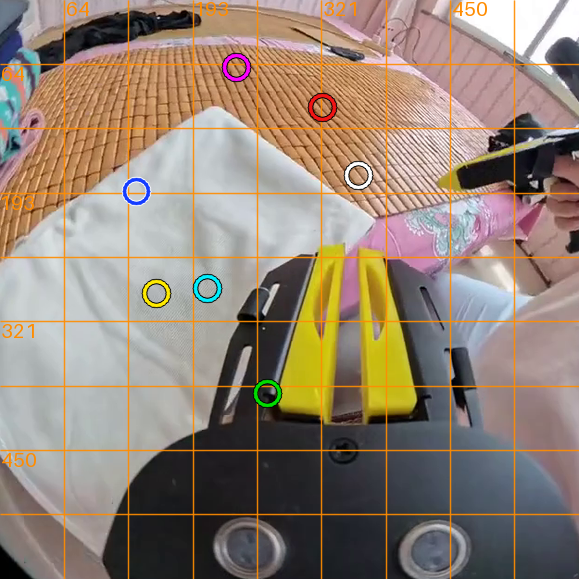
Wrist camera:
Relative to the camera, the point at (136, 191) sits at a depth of 30.3cm.
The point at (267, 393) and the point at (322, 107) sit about 69.4cm from each other.
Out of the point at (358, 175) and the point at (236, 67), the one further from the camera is the point at (236, 67).
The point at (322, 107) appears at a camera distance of 55.9cm.
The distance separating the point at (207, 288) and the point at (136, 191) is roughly 16.3cm.
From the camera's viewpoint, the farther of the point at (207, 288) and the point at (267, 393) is the point at (207, 288).
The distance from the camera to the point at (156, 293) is 28.0cm.
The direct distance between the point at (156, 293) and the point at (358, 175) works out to 40.0cm.
